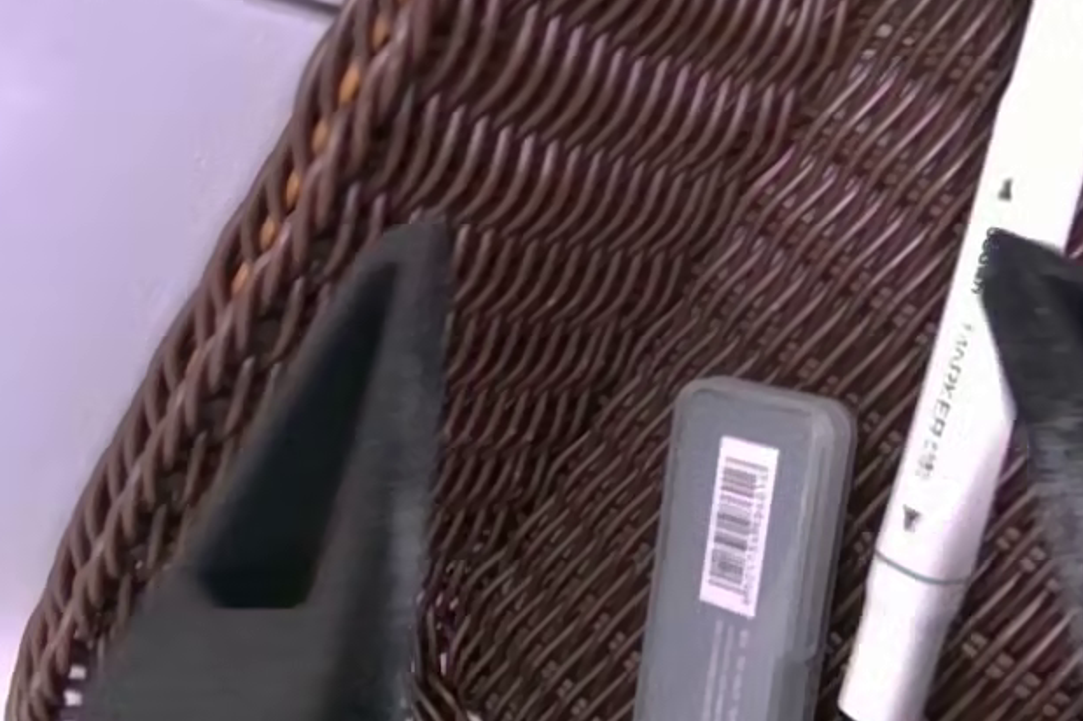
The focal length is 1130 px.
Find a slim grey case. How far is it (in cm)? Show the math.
Position in the image: (763, 440)
Opposite edges: (645, 636), (818, 660)
Size in pixels = sqrt((818 - 645)^2 + (660 - 636)^2) = 175 px
Actual size ≈ 3.5 cm
Depth = focal length * actual size / size in pixels = 1130 * 3.5 / 175 = 22.6 cm
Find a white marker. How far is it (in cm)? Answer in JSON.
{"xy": [1050, 107], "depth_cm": 19.7}
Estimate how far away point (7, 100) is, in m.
0.16
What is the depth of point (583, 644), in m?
0.27
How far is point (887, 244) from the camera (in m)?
0.23
